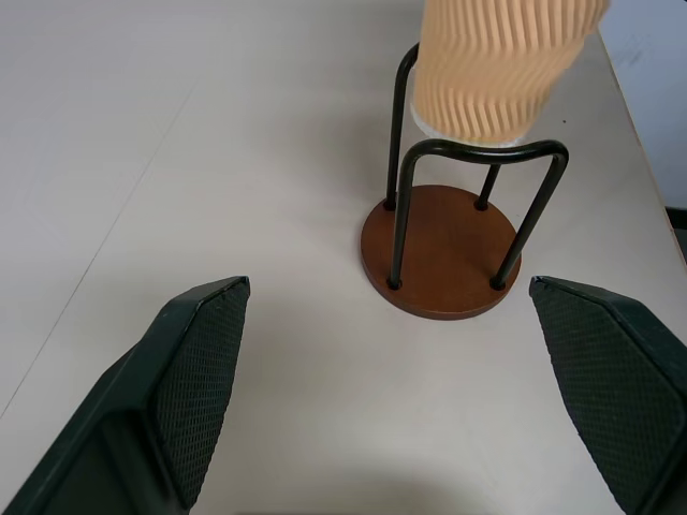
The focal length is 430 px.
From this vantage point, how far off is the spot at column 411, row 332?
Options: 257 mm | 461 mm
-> 257 mm
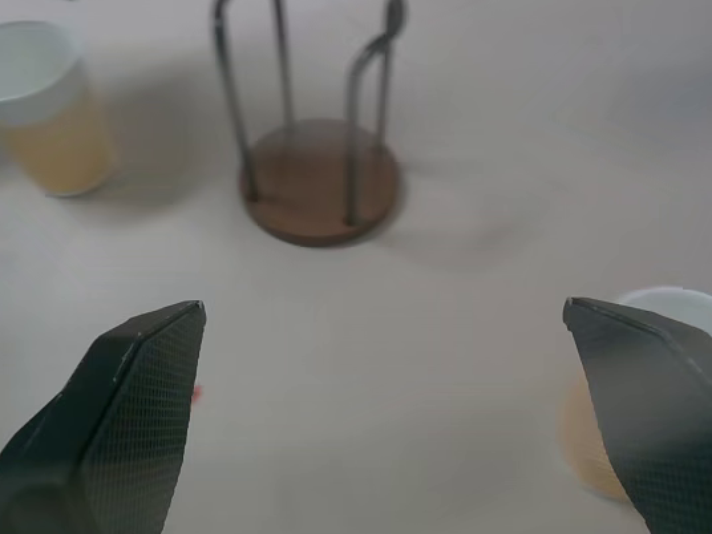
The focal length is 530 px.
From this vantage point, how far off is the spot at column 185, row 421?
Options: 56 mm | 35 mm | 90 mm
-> 90 mm
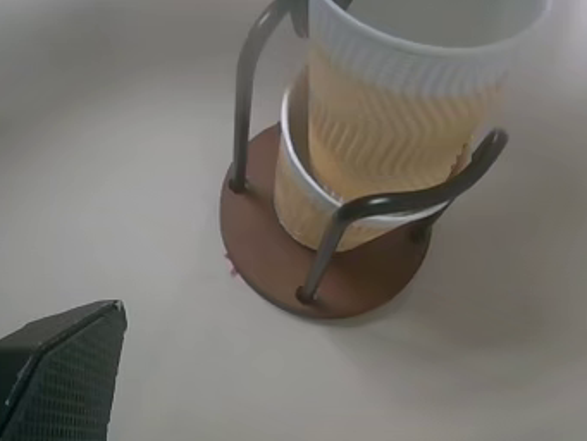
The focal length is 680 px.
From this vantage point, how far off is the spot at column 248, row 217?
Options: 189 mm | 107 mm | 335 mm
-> 335 mm
